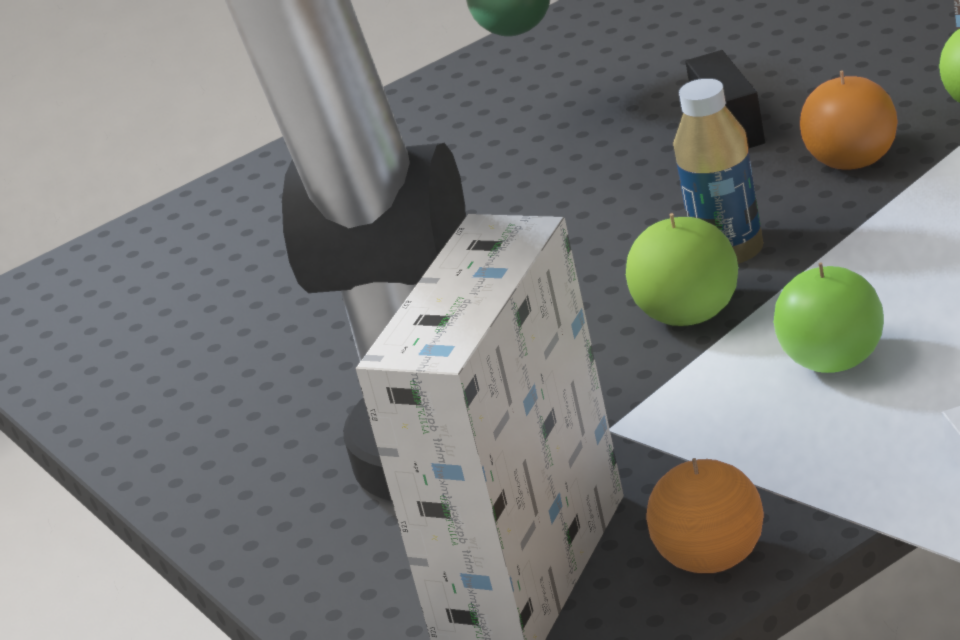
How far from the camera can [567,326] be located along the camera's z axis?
1.40 m

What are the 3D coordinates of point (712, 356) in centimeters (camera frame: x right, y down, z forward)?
(15.4, 2.4, 160.1)

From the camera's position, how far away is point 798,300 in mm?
1529

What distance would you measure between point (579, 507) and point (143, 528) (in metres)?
0.31

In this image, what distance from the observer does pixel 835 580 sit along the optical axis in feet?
4.61

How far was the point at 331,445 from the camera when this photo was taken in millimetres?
1607

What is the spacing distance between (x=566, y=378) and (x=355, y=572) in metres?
0.19

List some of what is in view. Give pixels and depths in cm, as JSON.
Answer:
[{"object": "bottle", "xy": [717, 167], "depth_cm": 165.5}]

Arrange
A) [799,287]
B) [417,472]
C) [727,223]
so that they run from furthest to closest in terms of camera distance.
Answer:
[727,223] → [799,287] → [417,472]

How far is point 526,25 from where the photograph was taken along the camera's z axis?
6.091ft

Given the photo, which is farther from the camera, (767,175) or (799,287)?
(767,175)

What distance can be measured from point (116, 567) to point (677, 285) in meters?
1.17

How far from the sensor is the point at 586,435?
56.43 inches

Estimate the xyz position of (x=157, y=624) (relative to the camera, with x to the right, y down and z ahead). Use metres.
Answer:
(-0.335, 0.317, 2.506)

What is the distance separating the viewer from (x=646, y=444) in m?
1.53

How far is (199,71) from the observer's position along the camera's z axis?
3.65 m

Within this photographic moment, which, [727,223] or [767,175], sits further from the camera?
[767,175]

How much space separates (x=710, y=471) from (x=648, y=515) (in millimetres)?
45
